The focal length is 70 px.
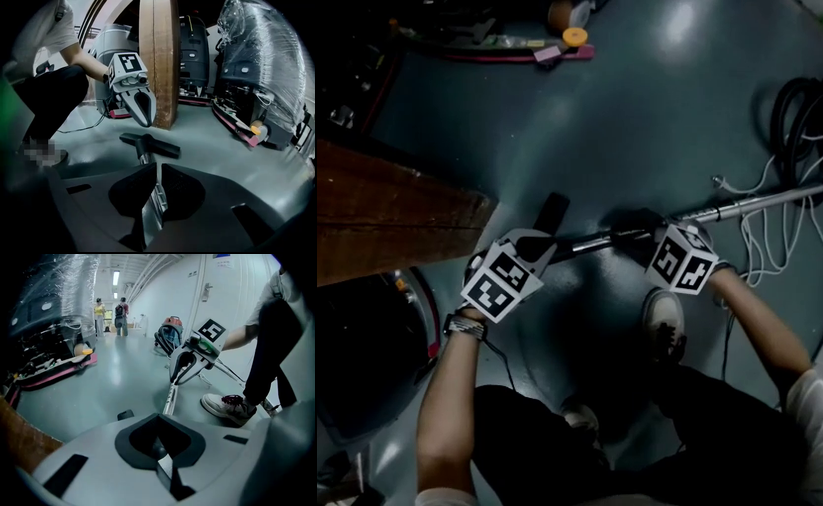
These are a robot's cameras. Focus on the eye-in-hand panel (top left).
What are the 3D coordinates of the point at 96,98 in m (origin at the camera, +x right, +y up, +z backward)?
(-0.536, 0.247, -0.513)

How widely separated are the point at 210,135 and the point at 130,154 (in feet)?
1.31

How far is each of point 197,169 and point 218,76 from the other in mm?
1518

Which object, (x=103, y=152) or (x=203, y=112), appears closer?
(x=103, y=152)

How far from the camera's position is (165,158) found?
0.25 meters

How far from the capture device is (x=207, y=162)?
22.7 cm

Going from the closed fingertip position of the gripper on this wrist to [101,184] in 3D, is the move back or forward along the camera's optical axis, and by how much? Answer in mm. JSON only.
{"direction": "back", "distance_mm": 68}

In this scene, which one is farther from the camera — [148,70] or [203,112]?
[203,112]

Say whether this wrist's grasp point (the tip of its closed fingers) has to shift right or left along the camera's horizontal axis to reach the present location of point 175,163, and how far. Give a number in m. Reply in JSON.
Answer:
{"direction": "right", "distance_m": 0.066}

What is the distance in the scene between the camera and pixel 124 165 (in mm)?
225

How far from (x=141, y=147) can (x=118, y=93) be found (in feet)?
0.56

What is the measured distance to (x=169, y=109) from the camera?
1.072 feet

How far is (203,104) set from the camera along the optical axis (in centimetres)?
73.5

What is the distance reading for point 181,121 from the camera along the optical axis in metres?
0.47

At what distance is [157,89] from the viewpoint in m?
0.30

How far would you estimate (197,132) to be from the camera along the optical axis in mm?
371

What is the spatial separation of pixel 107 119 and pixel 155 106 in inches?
19.63

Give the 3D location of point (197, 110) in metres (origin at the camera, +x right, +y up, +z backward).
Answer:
(0.373, 0.159, -0.654)

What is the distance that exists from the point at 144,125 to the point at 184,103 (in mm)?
740

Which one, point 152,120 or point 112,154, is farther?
point 112,154

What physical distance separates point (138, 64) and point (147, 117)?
0.479 feet

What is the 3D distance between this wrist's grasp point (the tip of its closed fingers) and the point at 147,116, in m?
0.12

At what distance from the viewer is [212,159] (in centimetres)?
23.4

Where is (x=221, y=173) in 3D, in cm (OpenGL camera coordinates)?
(21.5, -15.7, -18.1)

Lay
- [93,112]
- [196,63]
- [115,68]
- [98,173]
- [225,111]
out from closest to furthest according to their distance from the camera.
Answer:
[115,68] → [98,173] → [225,111] → [196,63] → [93,112]

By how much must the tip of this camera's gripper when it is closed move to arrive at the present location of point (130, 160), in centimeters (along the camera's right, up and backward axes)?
(-9.3, -6.6, -13.9)

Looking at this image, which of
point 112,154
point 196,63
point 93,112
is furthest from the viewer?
point 93,112
